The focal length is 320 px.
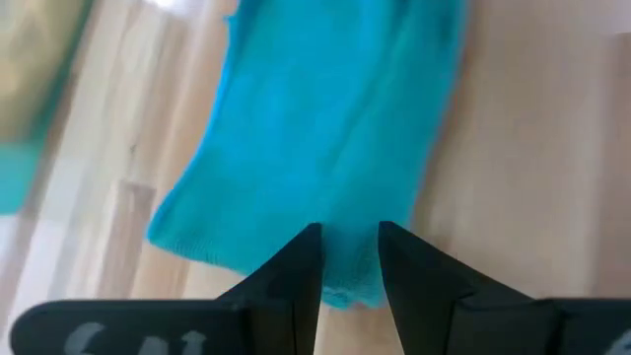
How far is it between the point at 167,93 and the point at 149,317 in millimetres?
218

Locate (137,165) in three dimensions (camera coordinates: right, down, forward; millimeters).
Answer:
(-124, -11, 218)

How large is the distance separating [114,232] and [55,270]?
0.067 metres

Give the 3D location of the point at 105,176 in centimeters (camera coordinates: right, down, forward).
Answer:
(-15.6, -0.4, 23.1)

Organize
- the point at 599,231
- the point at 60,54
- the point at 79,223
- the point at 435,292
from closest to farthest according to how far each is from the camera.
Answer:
the point at 435,292
the point at 599,231
the point at 79,223
the point at 60,54

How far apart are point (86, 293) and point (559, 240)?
268 millimetres

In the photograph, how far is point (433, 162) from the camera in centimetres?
13.7

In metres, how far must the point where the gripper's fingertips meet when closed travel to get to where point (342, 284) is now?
0.017

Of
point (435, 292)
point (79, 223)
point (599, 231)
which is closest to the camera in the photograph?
point (435, 292)

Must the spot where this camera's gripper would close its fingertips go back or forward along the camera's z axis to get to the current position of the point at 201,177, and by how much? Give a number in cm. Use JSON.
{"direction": "forward", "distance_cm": 3.5}

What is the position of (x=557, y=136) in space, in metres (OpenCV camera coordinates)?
(0.090, -0.017, 0.119)

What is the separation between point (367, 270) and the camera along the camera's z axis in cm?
11.3

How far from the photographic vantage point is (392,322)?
131 mm

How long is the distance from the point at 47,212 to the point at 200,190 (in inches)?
7.83

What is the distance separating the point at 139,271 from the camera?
0.645ft

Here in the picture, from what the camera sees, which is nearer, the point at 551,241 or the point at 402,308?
the point at 402,308

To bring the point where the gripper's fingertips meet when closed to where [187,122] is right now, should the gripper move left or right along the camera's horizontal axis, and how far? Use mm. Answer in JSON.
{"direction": "left", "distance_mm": 94}

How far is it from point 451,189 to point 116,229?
0.689ft

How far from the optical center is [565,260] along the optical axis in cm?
11.1

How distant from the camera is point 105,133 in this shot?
24.2cm

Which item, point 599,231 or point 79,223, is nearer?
point 599,231

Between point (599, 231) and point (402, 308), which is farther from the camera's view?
point (599, 231)

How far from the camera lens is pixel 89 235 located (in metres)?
0.225

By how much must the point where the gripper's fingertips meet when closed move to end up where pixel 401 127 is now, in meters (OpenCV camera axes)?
(0.021, -0.039, 0.011)

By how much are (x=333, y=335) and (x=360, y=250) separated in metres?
0.052

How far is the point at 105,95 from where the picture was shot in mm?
253

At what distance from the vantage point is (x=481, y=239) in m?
0.124
